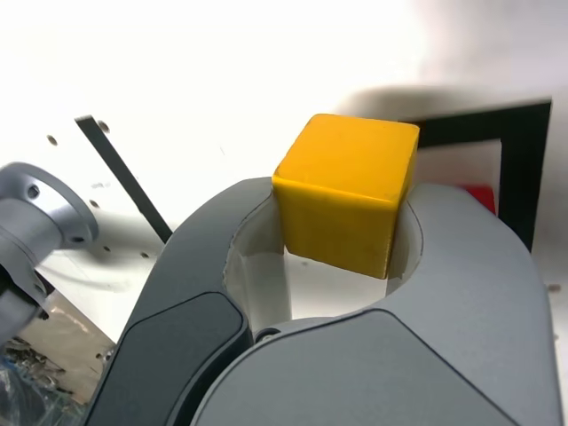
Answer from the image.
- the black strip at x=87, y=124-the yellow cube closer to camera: The yellow cube.
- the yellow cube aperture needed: 3.8 cm.
